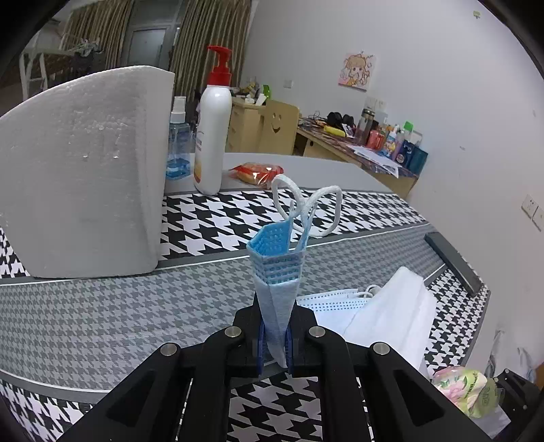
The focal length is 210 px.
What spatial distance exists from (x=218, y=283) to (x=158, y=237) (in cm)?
7.4

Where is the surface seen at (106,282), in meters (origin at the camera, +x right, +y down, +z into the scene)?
(-0.146, 0.040, 0.137)

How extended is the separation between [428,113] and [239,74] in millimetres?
3152

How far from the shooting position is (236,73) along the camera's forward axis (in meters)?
2.67

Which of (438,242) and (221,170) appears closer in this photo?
(221,170)

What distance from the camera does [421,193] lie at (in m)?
0.93

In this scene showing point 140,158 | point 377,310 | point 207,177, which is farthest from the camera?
point 207,177

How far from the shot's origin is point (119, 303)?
0.423 ft

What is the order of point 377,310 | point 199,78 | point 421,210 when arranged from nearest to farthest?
point 377,310 → point 421,210 → point 199,78

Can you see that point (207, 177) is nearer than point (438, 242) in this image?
Yes

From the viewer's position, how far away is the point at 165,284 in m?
0.16

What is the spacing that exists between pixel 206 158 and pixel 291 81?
2.12 m

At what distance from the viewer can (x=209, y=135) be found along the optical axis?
0.22m

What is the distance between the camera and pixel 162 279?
0.521 ft

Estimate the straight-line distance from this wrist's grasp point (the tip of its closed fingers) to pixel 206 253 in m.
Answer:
0.09

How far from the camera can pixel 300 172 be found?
40.8 centimetres

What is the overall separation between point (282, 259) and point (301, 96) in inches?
81.84

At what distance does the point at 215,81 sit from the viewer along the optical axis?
7.49 inches

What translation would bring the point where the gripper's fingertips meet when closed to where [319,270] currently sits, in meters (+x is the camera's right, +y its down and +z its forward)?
(0.048, 0.000, 0.081)

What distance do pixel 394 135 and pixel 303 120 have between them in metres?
0.55

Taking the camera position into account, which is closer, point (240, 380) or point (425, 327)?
point (240, 380)

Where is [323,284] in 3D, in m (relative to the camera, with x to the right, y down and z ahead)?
(0.050, 0.046, 0.198)

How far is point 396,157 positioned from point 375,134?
175mm

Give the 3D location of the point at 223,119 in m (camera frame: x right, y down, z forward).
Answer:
(-0.059, -0.137, 0.213)

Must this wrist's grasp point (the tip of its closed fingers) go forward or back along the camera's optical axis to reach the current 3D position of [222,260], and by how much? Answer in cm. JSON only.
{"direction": "forward", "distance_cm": 6.3}

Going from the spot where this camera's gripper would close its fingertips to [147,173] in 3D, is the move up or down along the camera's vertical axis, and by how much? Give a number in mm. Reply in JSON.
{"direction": "up", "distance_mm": 77}

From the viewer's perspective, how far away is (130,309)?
0.13 metres
